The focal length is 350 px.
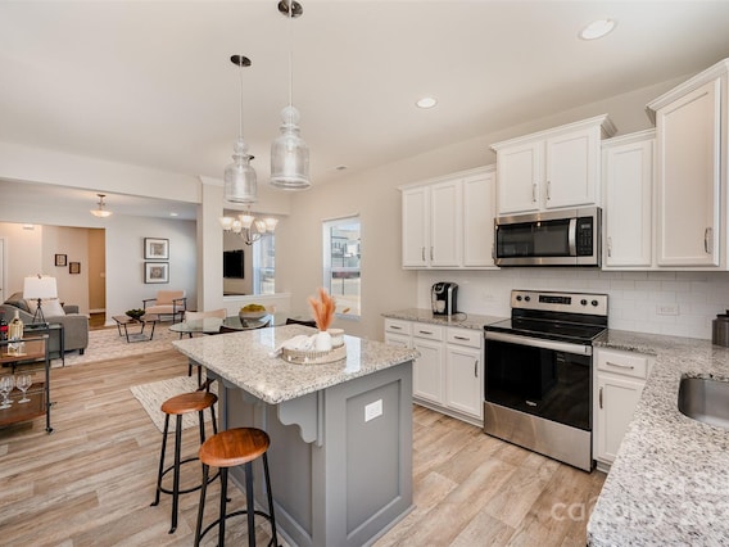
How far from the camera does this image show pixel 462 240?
3422mm

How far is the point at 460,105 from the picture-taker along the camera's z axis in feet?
9.55

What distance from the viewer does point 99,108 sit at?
2.96 meters

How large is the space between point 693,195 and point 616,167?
528mm

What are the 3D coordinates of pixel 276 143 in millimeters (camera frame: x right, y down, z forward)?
(-451, -670, 1819)

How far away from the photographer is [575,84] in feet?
8.41

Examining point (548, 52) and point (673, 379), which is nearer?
point (673, 379)

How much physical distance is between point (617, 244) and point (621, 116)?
1065 millimetres

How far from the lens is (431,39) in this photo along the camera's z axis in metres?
2.07

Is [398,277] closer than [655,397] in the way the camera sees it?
No

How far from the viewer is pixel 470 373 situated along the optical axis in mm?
3077

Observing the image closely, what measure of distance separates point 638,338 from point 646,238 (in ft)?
2.28

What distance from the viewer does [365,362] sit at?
1.76 meters

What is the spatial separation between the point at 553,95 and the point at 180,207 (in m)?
7.05

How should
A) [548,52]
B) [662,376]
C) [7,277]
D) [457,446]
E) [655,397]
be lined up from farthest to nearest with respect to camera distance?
[7,277] > [457,446] > [548,52] > [662,376] > [655,397]

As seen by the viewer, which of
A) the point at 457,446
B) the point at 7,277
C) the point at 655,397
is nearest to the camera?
the point at 655,397

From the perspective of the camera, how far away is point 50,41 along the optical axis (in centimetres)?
210

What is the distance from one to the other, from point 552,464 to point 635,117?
8.73 feet

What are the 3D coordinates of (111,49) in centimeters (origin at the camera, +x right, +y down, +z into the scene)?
(-154, -137, 216)

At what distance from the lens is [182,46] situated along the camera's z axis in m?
2.15

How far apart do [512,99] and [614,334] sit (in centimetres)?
196

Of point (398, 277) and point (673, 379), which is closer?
point (673, 379)

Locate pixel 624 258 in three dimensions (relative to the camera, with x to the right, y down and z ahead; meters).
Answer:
(1.83, -0.10, 2.47)
